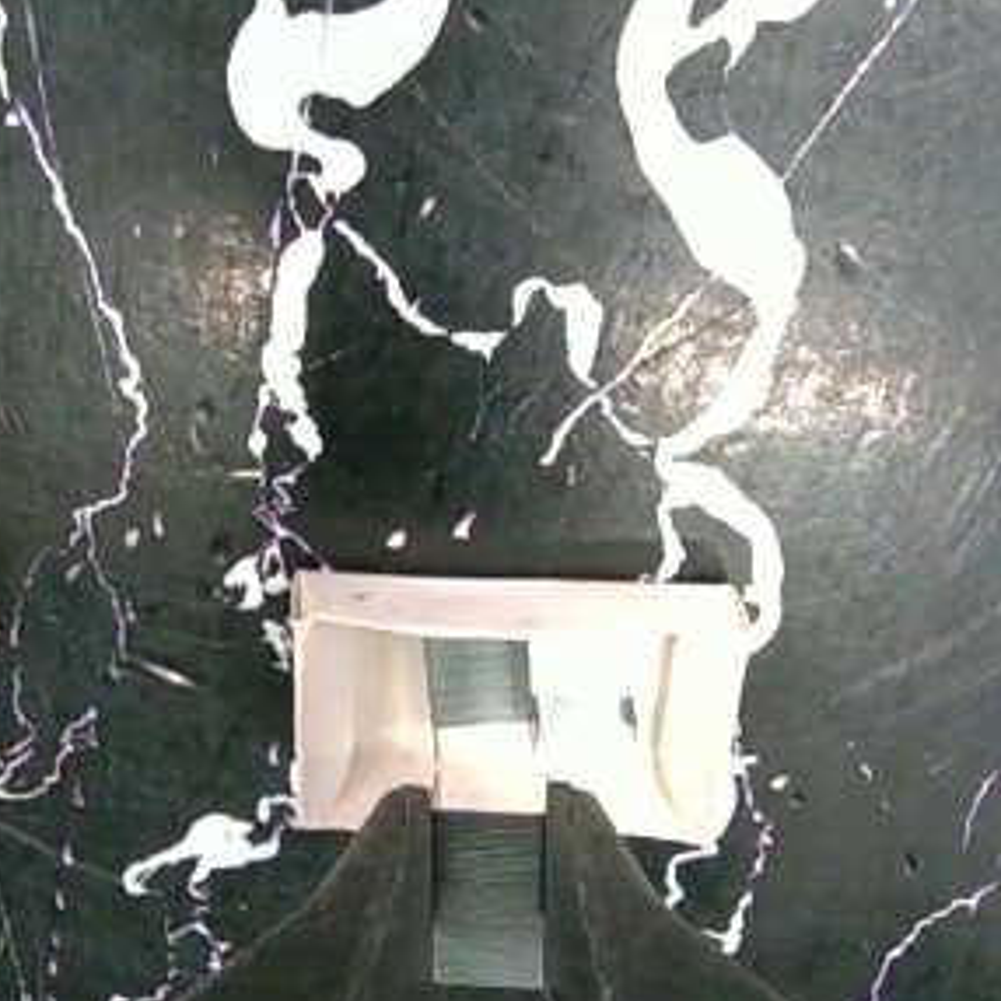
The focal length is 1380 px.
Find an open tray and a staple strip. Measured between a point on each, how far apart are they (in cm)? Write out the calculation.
Open tray: at (691, 708), depth ~ 17.1 cm
Staple strip: at (481, 677), depth ~ 16.7 cm
Difference in the image plane ~ 2.6 cm
Depth difference = 17.1 - 16.7 = 0.4 cm
Straight-line distance = sqrt(difference in the image plane**2 + depth difference**2) = sqrt(2.6**2 + 0.4**2) = 2.6 cm
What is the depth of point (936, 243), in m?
0.152
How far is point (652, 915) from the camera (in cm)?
10.6
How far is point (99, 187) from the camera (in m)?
0.146
